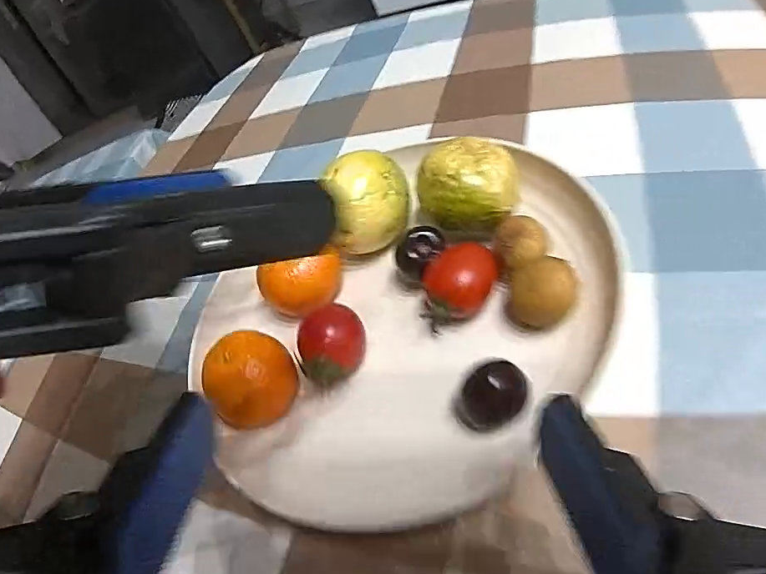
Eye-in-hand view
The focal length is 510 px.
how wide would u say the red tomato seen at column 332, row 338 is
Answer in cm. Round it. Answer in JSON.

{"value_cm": 3}

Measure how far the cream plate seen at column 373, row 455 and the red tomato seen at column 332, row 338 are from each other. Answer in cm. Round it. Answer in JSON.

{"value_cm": 5}

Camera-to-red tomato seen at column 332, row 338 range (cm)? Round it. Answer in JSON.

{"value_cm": 21}

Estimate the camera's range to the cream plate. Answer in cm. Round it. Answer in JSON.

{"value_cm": 20}

